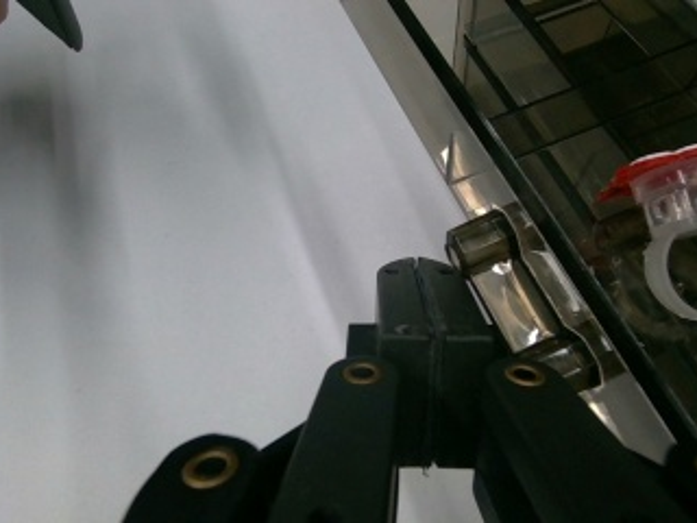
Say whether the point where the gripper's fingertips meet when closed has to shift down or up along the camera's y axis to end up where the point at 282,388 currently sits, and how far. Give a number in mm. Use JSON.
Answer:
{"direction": "down", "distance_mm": 39}

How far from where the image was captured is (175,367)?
180mm

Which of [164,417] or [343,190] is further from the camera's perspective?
[343,190]

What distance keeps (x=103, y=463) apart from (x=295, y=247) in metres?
0.103

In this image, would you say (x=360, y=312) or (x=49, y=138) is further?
(x=49, y=138)

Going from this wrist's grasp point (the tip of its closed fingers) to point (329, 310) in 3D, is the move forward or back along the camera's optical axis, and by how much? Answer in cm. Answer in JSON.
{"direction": "forward", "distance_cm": 6.9}

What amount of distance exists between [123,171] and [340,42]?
0.404 feet

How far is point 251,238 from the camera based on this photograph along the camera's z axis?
19.9cm

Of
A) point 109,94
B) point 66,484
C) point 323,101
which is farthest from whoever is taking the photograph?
point 109,94

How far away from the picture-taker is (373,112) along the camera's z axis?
21.8 cm

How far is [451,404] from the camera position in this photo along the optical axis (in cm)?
6.7

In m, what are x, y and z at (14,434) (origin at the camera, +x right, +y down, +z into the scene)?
(-0.123, 0.064, 0.178)

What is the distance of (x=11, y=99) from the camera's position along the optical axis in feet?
0.829

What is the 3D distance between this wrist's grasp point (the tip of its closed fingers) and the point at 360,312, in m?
0.069

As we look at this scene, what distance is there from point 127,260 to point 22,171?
3.18 inches

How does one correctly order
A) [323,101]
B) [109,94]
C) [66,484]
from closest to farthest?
[66,484], [323,101], [109,94]

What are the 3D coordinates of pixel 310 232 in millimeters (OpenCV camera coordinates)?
(-15, -12, 196)

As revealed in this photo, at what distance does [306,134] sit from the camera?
218mm

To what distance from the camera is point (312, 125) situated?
8.65 inches

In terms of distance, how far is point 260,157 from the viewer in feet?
0.708

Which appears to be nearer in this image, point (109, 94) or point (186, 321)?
point (186, 321)

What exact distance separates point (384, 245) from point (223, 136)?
0.096 m

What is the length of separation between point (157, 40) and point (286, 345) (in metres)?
0.189

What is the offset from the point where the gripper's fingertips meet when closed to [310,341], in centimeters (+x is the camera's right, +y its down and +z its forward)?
(-2.7, 2.3, 6.5)

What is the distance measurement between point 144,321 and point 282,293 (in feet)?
0.183

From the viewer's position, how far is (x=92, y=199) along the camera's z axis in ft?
0.718

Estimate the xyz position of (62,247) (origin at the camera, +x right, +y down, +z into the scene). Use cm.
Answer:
(-12.4, -0.6, 21.0)
